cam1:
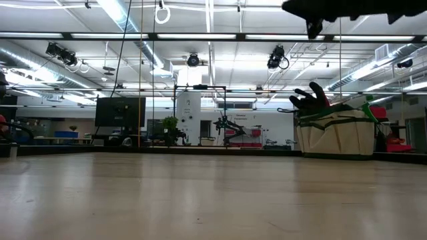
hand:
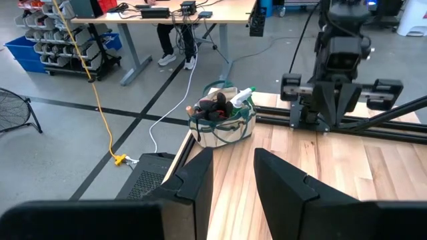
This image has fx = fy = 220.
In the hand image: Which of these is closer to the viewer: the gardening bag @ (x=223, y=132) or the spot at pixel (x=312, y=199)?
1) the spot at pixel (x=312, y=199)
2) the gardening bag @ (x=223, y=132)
1
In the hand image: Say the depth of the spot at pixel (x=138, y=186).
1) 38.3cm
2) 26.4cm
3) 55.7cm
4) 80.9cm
4
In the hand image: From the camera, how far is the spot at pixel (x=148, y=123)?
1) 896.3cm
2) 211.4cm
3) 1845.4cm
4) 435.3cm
2
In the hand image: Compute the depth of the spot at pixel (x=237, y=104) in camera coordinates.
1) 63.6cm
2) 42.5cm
1
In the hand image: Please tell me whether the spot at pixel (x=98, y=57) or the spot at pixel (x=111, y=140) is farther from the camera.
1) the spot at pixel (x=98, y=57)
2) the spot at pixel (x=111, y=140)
1
